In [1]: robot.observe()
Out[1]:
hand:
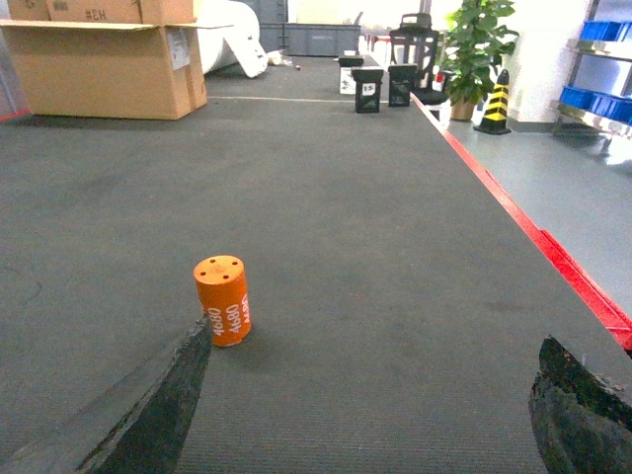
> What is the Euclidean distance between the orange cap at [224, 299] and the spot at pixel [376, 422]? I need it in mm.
165
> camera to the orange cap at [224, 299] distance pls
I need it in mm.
353
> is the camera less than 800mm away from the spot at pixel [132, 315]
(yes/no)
yes
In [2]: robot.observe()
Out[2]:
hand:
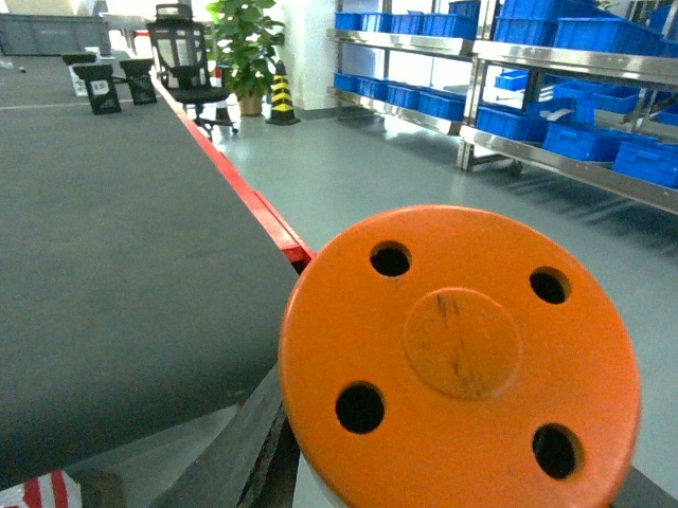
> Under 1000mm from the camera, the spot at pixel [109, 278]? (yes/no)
yes
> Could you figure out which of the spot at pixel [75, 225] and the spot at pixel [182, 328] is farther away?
spot at pixel [75, 225]
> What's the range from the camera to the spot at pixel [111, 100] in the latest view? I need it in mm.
1238
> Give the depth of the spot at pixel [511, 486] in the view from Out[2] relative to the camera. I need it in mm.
64
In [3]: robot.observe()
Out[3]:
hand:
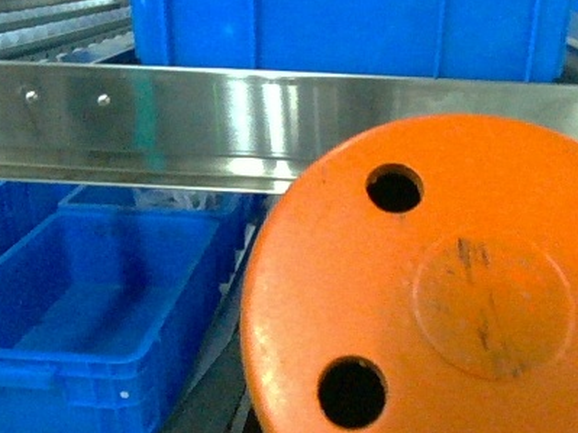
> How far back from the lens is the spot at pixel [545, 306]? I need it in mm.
74
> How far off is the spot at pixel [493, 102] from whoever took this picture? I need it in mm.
411
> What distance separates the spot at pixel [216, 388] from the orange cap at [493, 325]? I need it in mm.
38
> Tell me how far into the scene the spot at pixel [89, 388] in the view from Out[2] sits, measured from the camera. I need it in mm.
376
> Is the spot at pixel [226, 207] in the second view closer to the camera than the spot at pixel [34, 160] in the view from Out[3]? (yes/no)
no
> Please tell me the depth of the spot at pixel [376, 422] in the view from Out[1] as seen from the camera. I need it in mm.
320
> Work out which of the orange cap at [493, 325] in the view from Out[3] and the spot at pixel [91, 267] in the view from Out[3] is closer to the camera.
orange cap at [493, 325] in the view from Out[3]
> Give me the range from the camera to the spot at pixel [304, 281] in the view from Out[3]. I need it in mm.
79
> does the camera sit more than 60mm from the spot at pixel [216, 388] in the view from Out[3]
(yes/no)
yes
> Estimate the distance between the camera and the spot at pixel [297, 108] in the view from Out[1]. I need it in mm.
1320
